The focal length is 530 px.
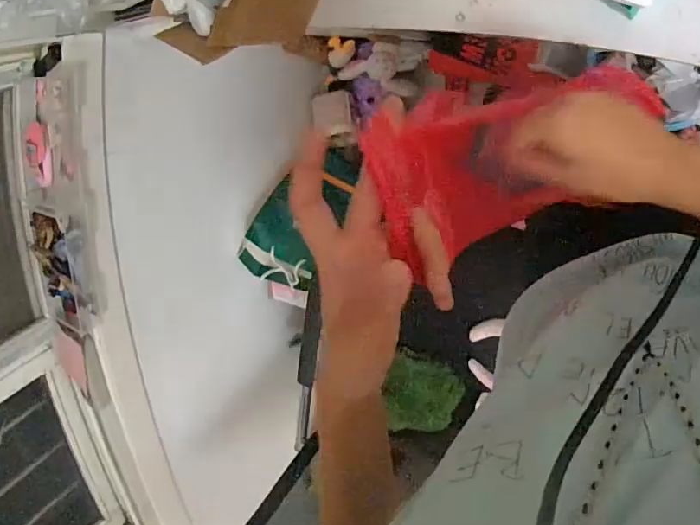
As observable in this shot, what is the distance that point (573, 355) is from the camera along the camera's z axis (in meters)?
0.294

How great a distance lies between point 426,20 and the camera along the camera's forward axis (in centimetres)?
53.9

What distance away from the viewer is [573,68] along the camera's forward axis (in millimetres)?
865

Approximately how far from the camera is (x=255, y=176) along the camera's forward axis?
104.5cm

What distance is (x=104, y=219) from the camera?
823 millimetres

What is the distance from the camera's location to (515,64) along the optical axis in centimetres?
95.9
